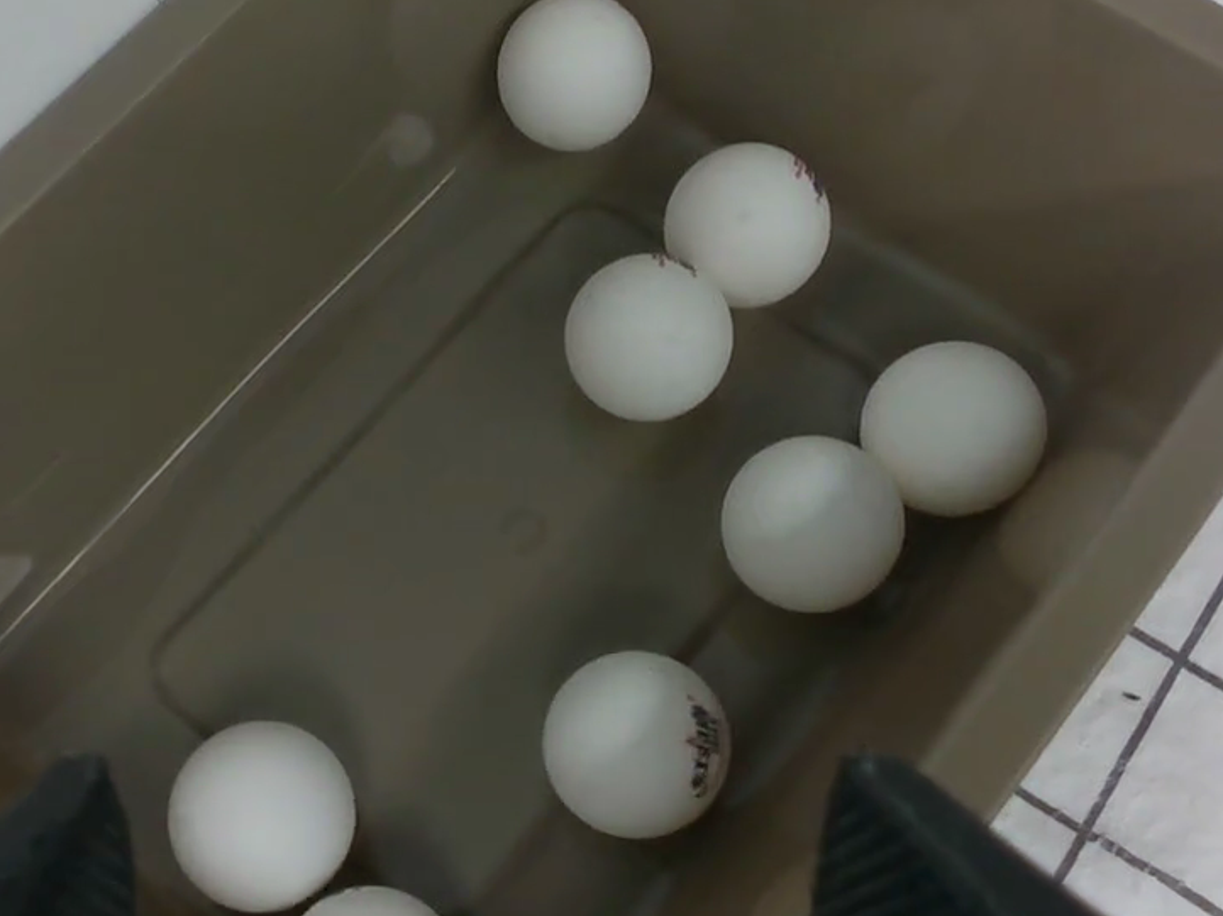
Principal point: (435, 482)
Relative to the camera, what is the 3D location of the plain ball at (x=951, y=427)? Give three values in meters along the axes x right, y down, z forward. (0.120, -0.013, 0.356)
